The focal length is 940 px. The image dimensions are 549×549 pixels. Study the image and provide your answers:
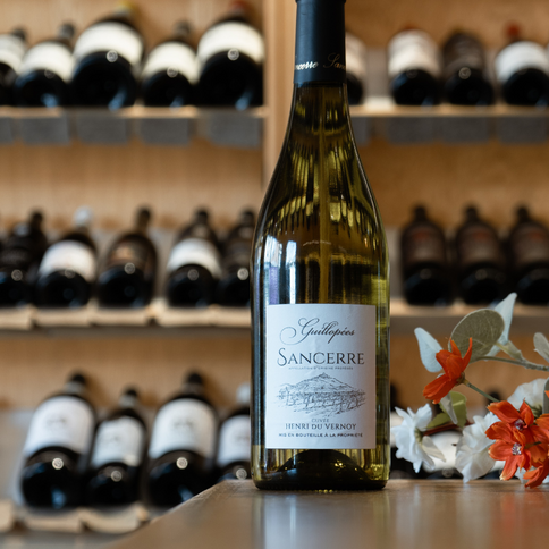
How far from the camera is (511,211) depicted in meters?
1.93

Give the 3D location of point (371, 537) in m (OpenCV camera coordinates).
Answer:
(0.03, 0.07, 0.27)

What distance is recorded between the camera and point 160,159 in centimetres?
199

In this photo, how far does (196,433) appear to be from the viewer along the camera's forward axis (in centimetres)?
164

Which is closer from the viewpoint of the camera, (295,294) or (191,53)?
(295,294)

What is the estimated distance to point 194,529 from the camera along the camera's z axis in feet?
0.92

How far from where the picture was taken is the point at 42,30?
79.6 inches

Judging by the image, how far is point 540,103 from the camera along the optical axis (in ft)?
5.60

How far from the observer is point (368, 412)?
515 mm

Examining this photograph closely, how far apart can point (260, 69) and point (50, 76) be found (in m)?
0.39

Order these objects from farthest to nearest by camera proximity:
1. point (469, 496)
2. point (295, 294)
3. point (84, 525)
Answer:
point (84, 525) → point (295, 294) → point (469, 496)

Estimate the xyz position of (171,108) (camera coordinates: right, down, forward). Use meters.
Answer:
(-0.19, -0.31, 1.78)

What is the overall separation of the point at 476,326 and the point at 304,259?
0.13m

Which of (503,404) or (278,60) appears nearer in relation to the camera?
(503,404)

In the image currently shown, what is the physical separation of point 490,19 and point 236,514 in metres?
1.79

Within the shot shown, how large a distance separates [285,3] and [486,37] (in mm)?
473

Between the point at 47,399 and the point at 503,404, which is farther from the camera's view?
the point at 47,399

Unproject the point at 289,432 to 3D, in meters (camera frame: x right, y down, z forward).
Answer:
(0.01, 0.08, 0.51)

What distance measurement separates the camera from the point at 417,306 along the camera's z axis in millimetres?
1722

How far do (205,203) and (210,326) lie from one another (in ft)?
1.15

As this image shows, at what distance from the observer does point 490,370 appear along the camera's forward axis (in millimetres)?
1939

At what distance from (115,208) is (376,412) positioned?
1531mm

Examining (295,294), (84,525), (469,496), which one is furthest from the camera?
(84,525)
